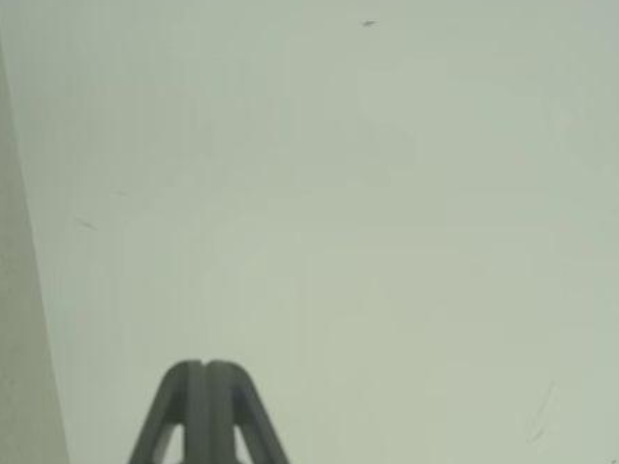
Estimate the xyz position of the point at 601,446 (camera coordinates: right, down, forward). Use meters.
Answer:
(0.273, 0.201, 0.660)

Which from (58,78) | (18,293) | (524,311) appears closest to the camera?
(18,293)

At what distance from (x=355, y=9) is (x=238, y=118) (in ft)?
0.356

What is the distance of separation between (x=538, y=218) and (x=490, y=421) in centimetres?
19.4

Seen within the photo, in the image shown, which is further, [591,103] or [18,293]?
[591,103]

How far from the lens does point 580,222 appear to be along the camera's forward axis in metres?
0.579

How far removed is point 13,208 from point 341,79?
261mm

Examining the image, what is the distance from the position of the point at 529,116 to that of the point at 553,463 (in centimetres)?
33.1

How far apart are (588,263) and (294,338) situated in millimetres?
241

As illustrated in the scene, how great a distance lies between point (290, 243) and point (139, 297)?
136mm

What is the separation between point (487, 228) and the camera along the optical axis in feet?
1.885

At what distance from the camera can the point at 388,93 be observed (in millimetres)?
538

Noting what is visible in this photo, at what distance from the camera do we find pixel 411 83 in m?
0.537

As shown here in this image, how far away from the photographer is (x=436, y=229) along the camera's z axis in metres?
0.573

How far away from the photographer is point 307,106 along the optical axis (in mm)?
537

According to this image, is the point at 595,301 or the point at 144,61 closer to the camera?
the point at 144,61

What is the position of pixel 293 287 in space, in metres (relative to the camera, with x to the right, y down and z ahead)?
(-0.012, 0.047, 0.584)

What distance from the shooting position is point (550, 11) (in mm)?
529

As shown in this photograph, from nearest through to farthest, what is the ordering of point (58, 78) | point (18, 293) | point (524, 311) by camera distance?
point (18, 293), point (58, 78), point (524, 311)

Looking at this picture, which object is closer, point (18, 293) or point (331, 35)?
point (18, 293)

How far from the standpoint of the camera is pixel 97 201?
546 millimetres

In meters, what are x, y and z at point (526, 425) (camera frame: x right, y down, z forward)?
(0.201, 0.179, 0.648)

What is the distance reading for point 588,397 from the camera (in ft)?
2.101
